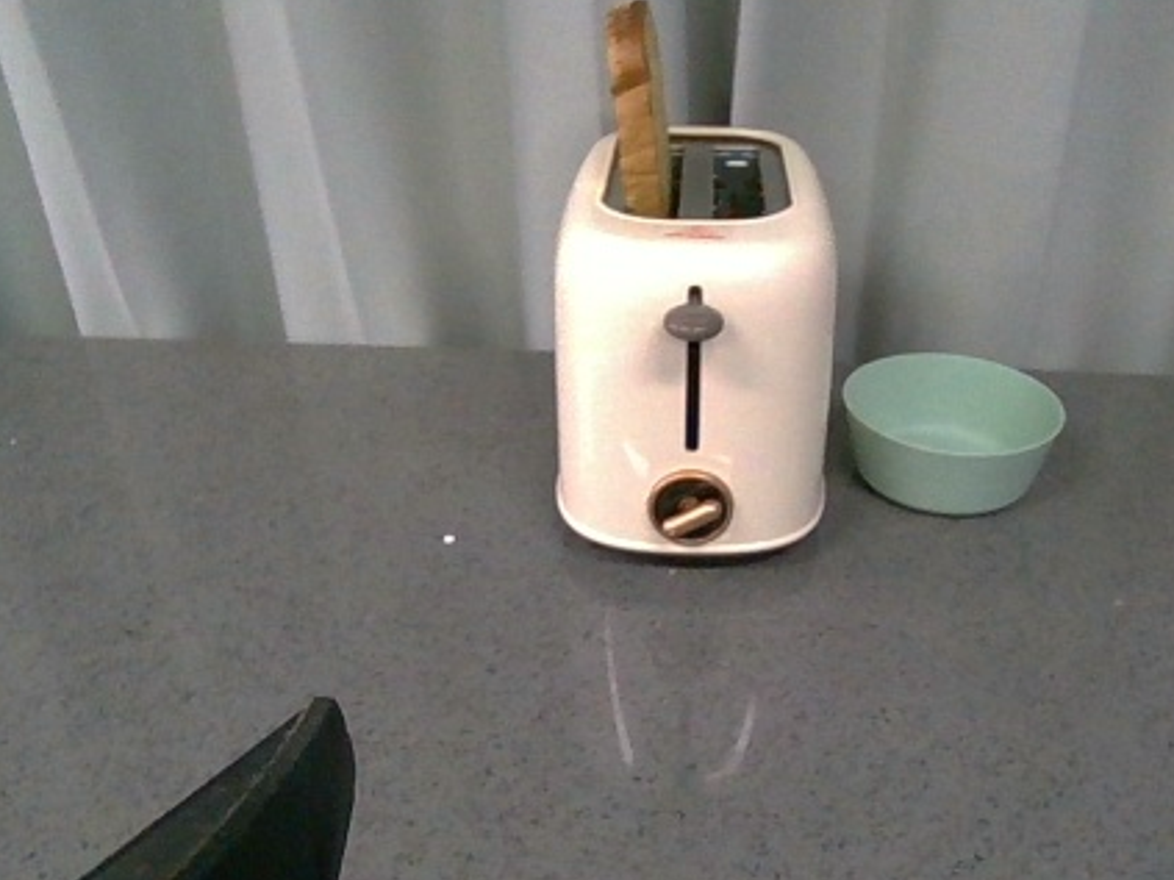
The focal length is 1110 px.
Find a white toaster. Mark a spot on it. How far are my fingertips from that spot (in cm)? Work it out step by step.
Where the fingertips would meet: at (781, 745), depth ~ 10.2 cm
White toaster: at (695, 317), depth ~ 44.7 cm
Forward = object depth - fingertip depth = 44.7 - 10.2 = 34.5 cm
Right of the fingertips ~ -0.5 cm
Down from the fingertips ~ -10.0 cm
Total distance = sqrt(forward**2 + right**2 + down**2) = sqrt(34.5**2 + (-0.5)**2 + (-10.0)**2) = 35.9 cm
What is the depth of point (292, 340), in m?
0.79
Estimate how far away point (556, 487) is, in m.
0.56
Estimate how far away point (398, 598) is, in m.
0.53
